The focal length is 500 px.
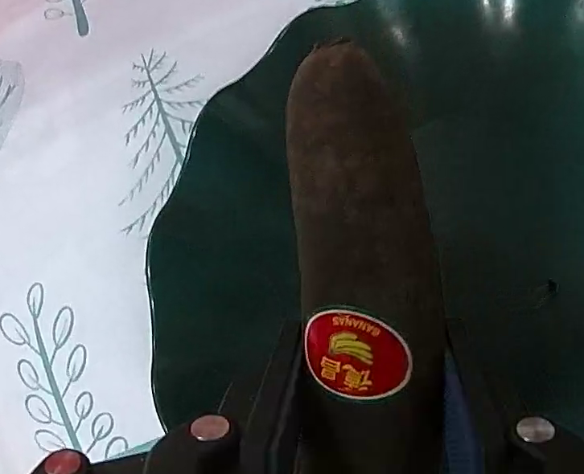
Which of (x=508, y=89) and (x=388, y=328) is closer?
(x=388, y=328)

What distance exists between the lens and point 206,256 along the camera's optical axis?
0.143 meters

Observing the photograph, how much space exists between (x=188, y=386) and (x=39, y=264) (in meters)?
0.088

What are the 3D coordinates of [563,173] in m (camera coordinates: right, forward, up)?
(0.093, 0.151, 0.022)

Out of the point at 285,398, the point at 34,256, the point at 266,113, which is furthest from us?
the point at 34,256

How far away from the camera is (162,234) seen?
142 mm

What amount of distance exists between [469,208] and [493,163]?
0.77 inches

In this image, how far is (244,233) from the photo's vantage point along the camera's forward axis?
147 mm

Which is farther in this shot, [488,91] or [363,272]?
[488,91]

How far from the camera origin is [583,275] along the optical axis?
14.0 cm

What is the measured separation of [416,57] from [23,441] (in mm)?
203

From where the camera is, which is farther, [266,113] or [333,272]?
[266,113]

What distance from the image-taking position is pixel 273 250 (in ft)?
0.490

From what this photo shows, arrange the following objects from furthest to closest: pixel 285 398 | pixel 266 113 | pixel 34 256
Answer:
pixel 34 256
pixel 266 113
pixel 285 398

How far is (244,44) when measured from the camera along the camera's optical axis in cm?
19.4

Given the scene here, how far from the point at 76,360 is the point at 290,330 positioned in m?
0.094

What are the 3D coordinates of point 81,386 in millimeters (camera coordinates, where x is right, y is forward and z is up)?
(-75, 159, -53)

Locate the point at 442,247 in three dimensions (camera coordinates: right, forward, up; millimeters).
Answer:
(47, 150, -3)

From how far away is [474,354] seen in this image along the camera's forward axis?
9.8 centimetres

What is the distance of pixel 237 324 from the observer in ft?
0.459

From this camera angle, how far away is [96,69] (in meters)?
0.201

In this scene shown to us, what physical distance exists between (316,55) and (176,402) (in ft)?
0.314

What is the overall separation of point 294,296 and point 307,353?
42 millimetres
